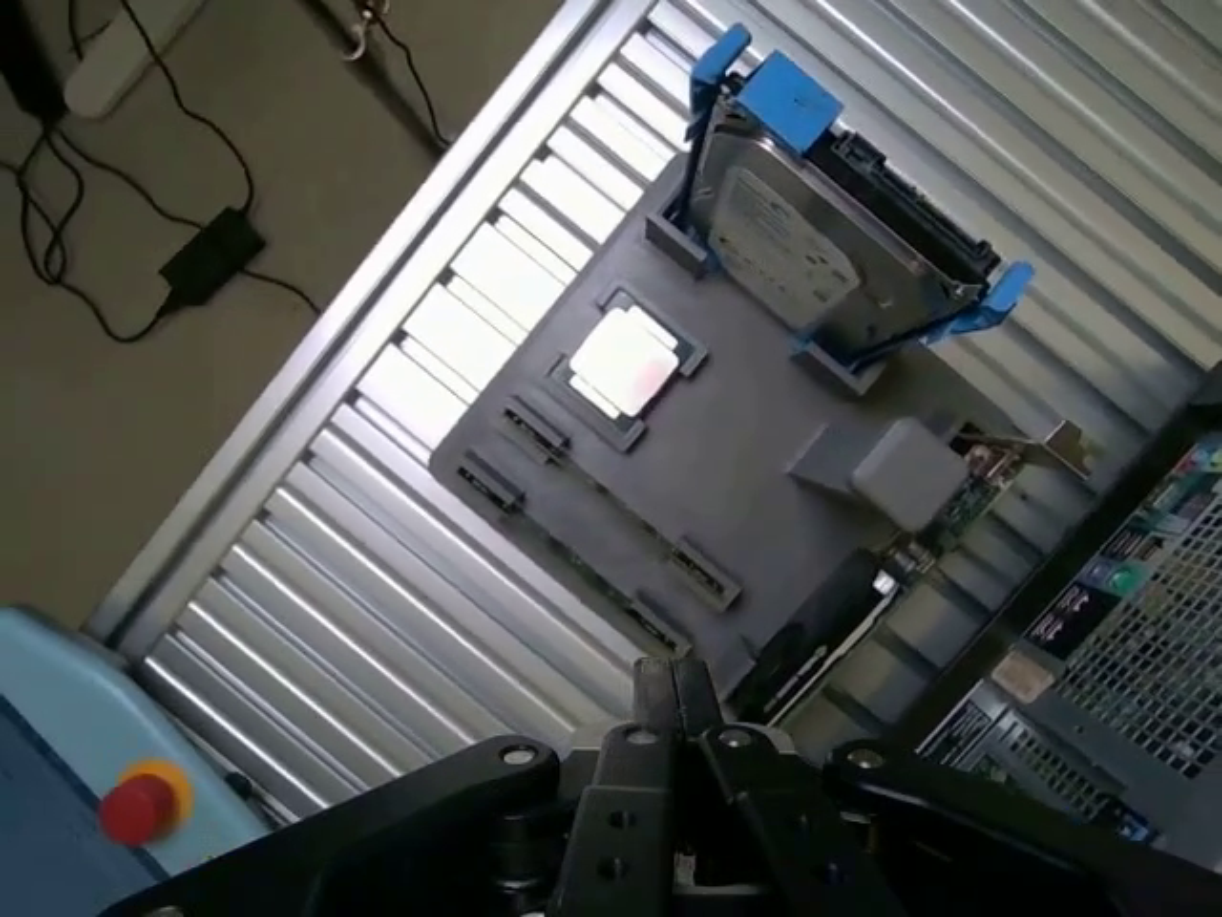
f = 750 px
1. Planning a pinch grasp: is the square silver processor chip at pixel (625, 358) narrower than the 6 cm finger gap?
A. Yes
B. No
A
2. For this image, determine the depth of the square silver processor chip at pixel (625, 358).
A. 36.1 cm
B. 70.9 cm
A
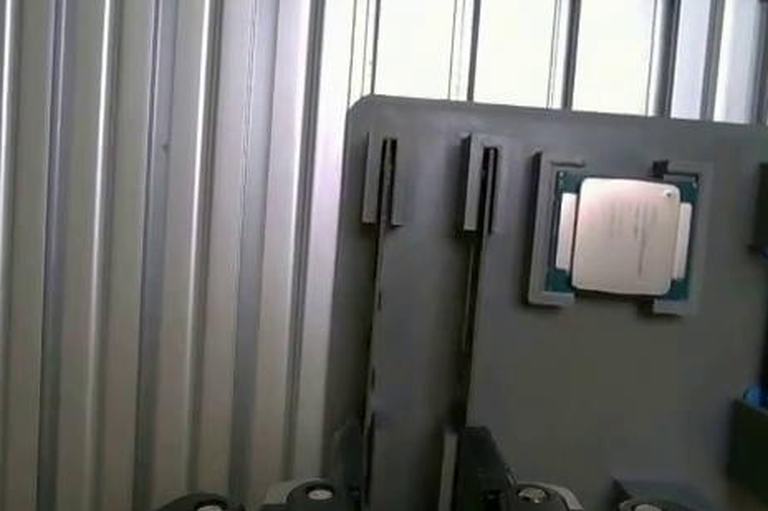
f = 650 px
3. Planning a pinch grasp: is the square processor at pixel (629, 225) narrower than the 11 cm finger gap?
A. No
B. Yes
B
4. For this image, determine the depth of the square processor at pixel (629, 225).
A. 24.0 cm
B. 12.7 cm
A
